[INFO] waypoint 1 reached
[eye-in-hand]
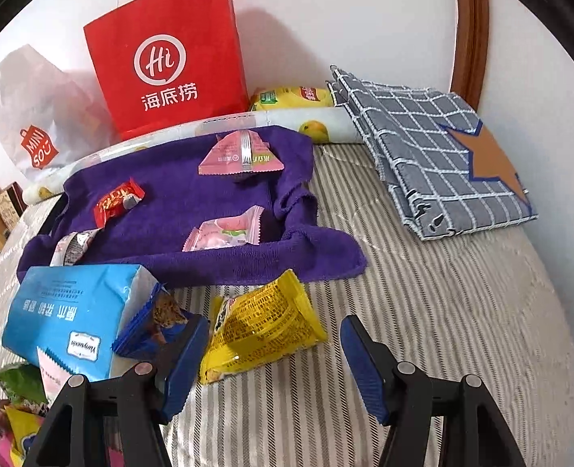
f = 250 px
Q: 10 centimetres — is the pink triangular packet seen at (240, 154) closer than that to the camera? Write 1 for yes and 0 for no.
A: 0
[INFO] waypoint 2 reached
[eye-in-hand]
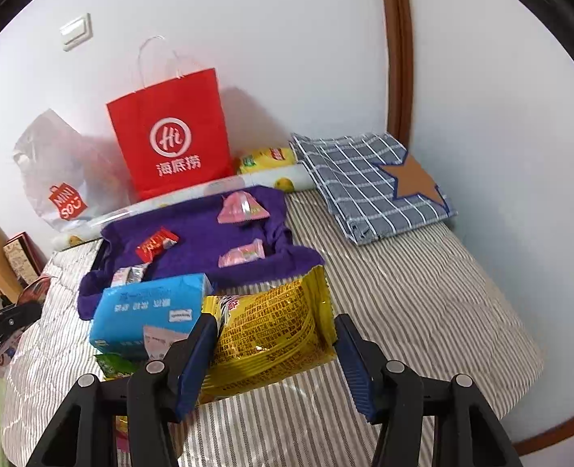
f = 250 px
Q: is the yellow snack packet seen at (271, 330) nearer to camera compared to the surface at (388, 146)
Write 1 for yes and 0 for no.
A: 1
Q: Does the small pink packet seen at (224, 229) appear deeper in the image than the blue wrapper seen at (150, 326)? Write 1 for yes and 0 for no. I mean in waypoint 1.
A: 1
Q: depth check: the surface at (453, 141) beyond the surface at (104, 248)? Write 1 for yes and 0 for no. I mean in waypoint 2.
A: 1
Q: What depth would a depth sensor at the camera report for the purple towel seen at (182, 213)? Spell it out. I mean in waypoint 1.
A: twenty-five centimetres
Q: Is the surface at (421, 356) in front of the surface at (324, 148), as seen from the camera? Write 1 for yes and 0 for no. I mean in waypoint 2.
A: 1
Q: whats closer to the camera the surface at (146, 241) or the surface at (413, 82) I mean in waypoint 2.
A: the surface at (146, 241)
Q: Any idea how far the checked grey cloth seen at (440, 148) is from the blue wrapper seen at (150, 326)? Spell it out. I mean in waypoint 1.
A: thirty-seven centimetres
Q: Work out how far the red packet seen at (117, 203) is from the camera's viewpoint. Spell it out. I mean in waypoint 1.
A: twenty-four centimetres
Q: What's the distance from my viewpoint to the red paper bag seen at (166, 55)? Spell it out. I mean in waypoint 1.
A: twenty-six centimetres
